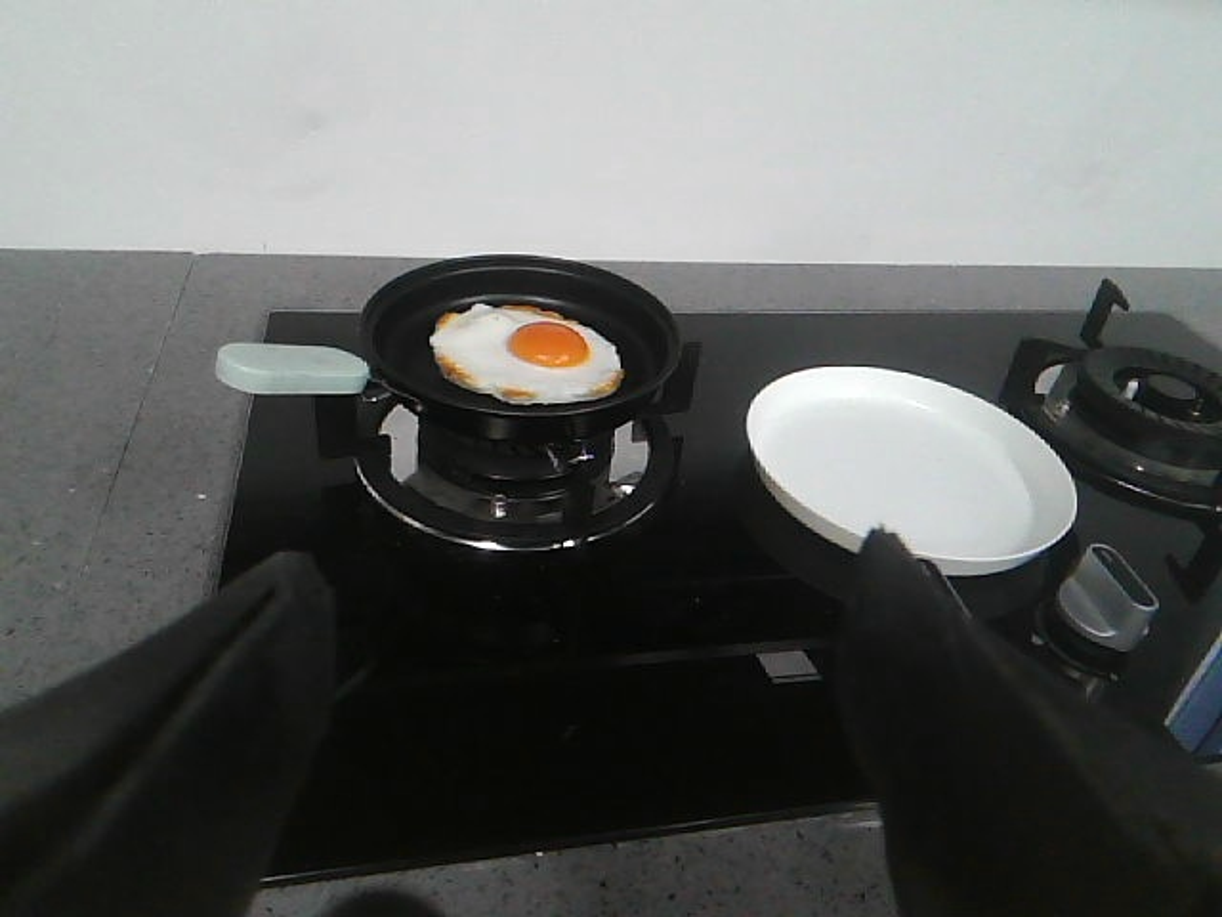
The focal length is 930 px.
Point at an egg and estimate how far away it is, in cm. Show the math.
Pixel: (524, 354)
Opposite edges: (433, 350), (616, 358)
Size in pixels = √((616 - 433)² + (358 - 350)²) = 183 px
Real size ≈ 9.5 cm
Distance from the camera = focal length · real size / size in pixels = 930 · 9.5 / 183 = 48.3 cm
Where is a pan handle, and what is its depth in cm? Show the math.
Pixel: (249, 367)
Opposite edges: (216, 366), (368, 374)
Size in pixels = √((368 - 216)² + (374 - 366)²) = 152 px
Real size ≈ 6.1 cm
Distance from the camera = focal length · real size / size in pixels = 930 · 6.1 / 152 = 37.3 cm
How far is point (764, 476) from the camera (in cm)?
51.3
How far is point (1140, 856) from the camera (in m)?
0.07
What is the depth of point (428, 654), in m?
0.41
